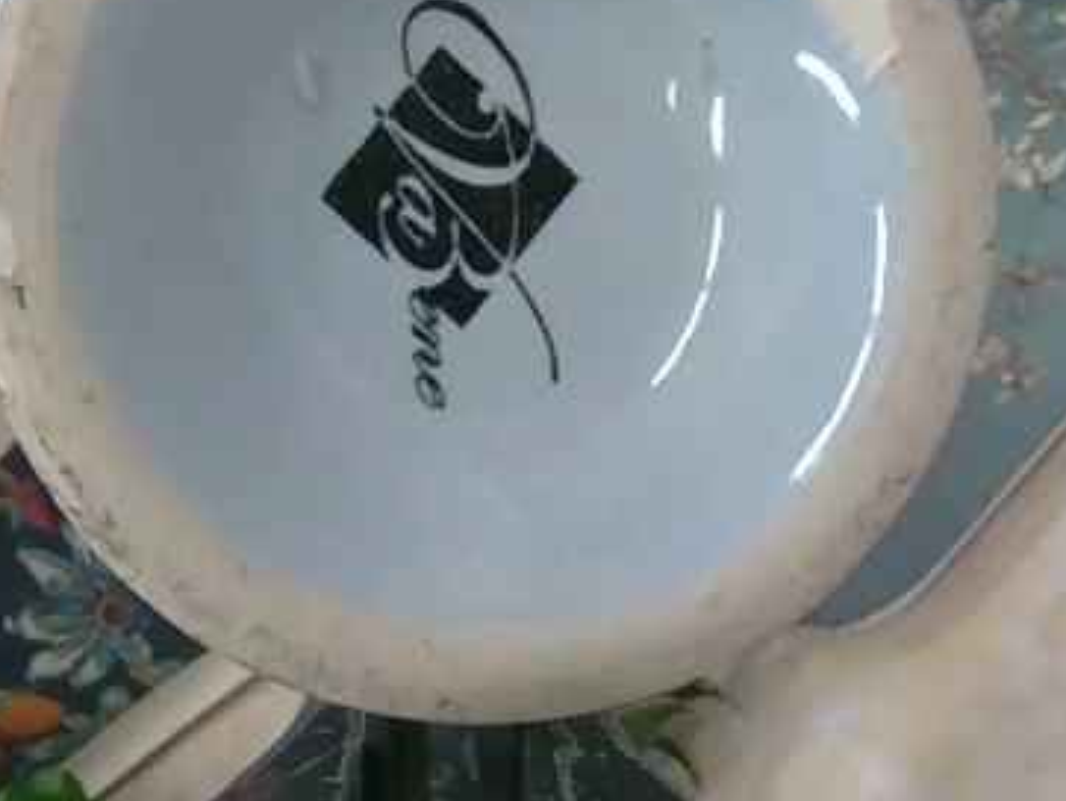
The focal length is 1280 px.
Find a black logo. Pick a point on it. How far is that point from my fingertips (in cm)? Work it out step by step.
Where the fingertips would meet: at (473, 659), depth ≈ 14.9 cm
Black logo: at (449, 192), depth ≈ 8.9 cm
Forward = object depth - fingertip depth = 8.9 - 14.9 = -6.0 cm
Right of the fingertips ≈ 0.0 cm
Down from the fingertips ≈ -4.1 cm
Distance = √(forward² + right² + down²) = √((-6.0)² + 0.0² + (-4.1)²) = 7.3 cm
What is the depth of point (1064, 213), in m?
0.474
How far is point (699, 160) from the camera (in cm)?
8.9
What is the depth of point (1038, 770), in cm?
36.7
